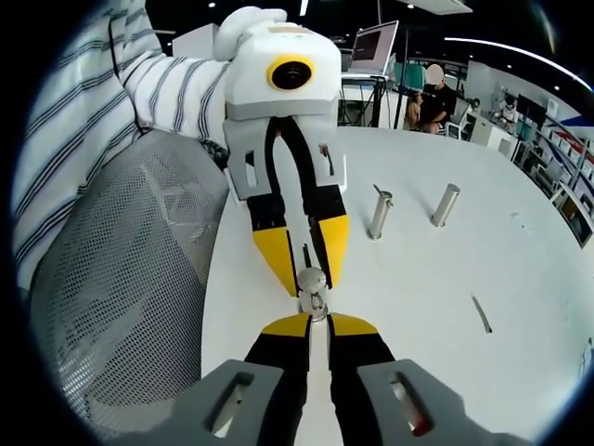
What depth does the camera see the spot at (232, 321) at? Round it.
About 6in.

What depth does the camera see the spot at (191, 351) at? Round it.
About 6in.

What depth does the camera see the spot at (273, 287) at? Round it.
About 8in.

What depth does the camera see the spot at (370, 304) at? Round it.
About 7in.

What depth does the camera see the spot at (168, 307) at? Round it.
About 6in.

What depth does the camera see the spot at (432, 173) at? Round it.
About 14in.

